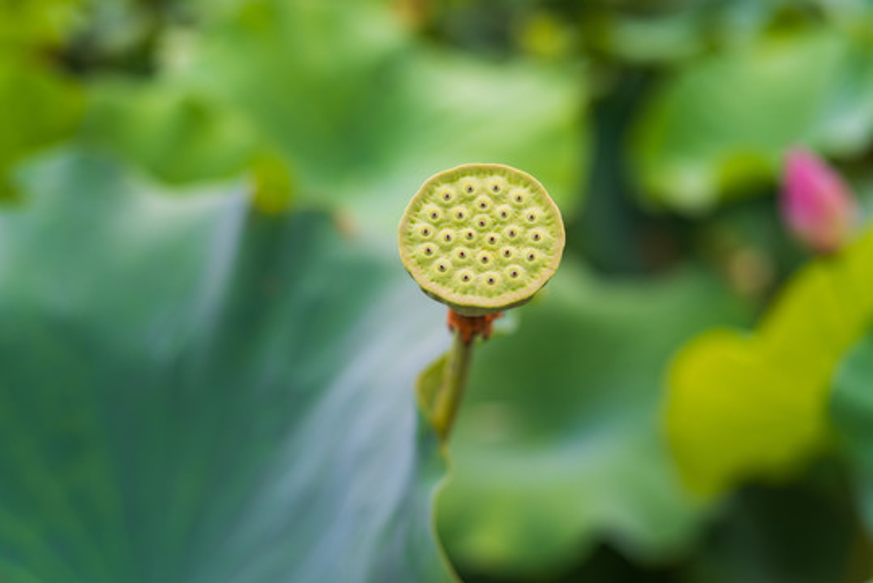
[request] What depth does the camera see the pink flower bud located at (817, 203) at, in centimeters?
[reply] 130.9 centimeters
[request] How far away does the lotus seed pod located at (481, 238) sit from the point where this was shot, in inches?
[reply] 30.1 inches
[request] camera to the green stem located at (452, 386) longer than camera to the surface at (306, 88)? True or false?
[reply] false
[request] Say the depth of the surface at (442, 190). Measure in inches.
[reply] 30.3 inches
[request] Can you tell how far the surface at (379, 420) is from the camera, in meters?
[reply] 0.928 meters
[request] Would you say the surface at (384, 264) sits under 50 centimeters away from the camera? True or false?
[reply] false
